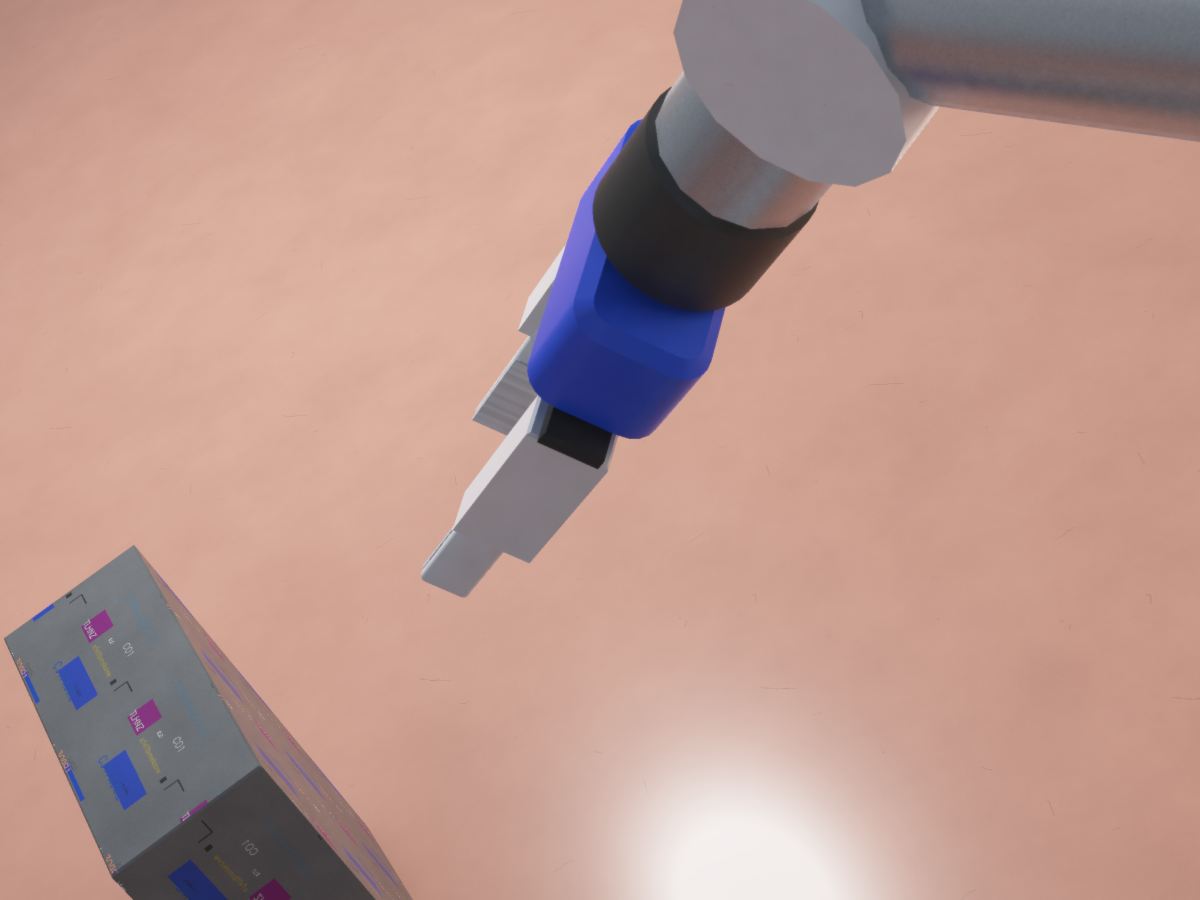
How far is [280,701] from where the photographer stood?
3.667ft

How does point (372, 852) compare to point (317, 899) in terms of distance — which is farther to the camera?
point (372, 852)

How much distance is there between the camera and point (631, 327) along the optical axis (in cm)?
62.9

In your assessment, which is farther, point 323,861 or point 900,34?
point 323,861

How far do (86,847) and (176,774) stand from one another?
332 mm

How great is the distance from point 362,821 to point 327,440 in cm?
29.3

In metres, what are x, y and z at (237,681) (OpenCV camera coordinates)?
(-0.148, 0.094, 0.918)

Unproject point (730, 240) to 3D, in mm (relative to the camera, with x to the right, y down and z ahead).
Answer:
(35, -56, 607)

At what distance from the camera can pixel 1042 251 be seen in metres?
1.112

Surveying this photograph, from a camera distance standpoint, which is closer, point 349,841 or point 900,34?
point 900,34

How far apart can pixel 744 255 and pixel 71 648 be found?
0.380 metres

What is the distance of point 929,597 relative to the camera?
38.73 inches

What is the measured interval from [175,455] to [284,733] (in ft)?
1.269

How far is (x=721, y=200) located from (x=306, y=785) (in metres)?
0.383

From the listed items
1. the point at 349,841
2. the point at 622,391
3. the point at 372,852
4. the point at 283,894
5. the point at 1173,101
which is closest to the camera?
the point at 1173,101

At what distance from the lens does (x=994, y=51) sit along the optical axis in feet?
1.586

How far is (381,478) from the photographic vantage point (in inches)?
47.62

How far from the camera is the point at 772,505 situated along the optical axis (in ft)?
3.499

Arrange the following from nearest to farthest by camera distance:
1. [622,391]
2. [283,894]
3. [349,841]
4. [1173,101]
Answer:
[1173,101]
[622,391]
[283,894]
[349,841]

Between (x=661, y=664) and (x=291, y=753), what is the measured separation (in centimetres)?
18.7

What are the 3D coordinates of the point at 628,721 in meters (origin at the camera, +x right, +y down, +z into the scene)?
(0.013, 0.121, 1.008)

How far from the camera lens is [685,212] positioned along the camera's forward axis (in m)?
0.603

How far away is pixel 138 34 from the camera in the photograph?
5.676 feet
